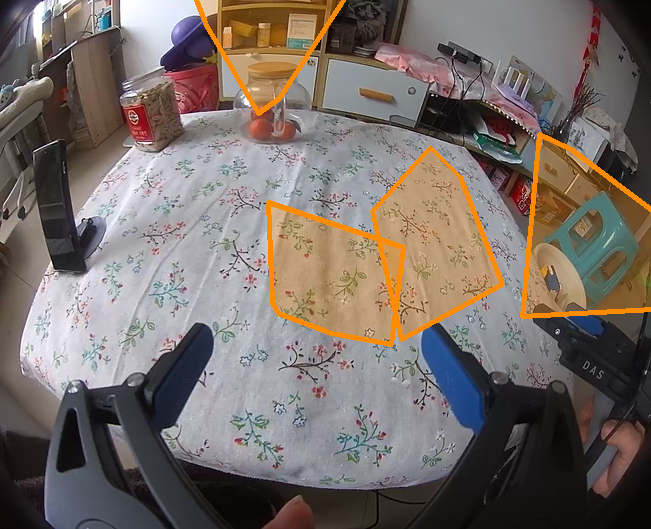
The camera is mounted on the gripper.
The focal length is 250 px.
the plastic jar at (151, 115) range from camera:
31.0cm.
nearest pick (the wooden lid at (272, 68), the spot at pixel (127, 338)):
The spot at pixel (127, 338).
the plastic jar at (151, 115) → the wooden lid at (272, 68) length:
22.2cm.
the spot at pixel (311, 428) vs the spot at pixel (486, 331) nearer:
The spot at pixel (311, 428).
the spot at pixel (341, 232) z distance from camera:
28.8cm.
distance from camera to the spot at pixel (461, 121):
77.6cm.
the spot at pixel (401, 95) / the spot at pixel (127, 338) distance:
98.1cm.
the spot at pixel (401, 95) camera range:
72.7cm.
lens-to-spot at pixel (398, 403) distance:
17.7cm.
